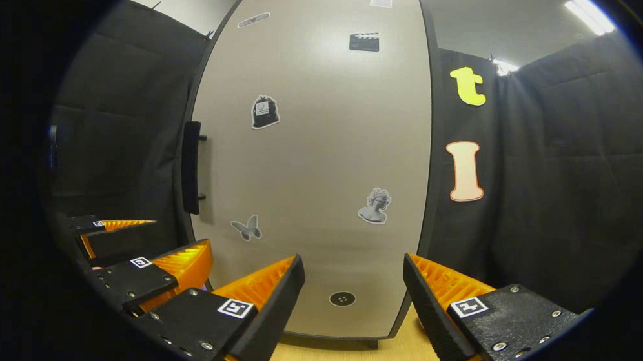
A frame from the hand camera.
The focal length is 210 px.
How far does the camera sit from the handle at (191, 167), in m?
0.251
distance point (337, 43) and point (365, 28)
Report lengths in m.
0.059
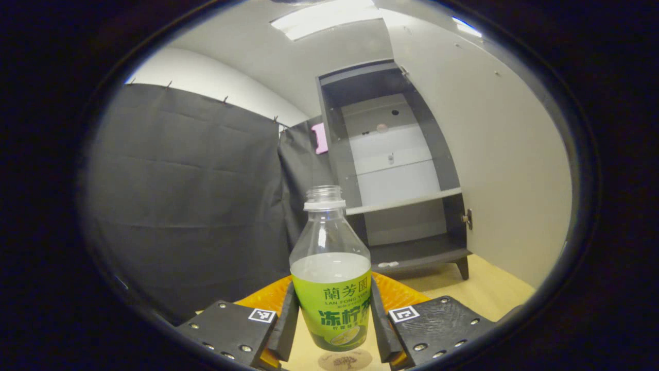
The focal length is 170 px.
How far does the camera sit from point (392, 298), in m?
0.081
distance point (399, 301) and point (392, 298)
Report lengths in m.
0.007
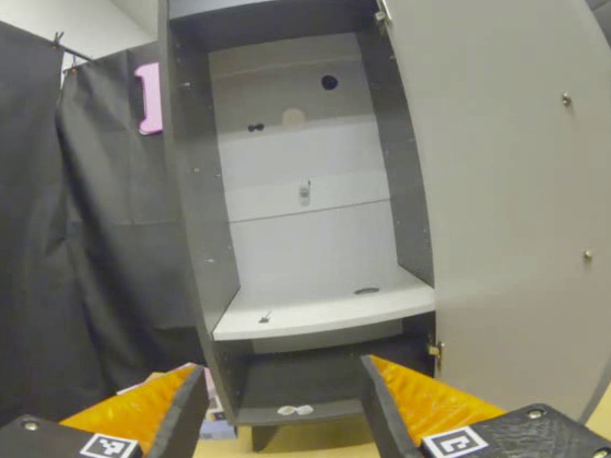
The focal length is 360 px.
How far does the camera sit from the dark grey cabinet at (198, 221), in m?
0.582
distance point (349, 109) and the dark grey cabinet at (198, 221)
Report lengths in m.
0.465
